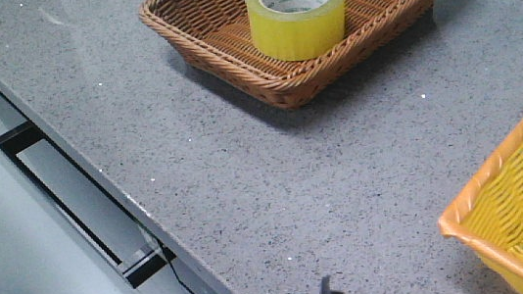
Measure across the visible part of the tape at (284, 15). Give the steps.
Physical size ≈ 10.4 cm
Edges: (249, 18), (344, 18)
Apparent size = 344 − 249 = 95 px
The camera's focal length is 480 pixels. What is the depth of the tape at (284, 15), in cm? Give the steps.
Distance from the camera = focal length × physical size / apparent size = 480 × 10.4 / 95 = 52.5 cm
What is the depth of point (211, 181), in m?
0.448
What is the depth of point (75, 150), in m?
0.491
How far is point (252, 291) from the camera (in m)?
0.370
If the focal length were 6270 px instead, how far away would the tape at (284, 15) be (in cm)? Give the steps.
Distance from the camera = focal length × physical size / apparent size = 6270 × 10.4 / 95 = 686.4 cm
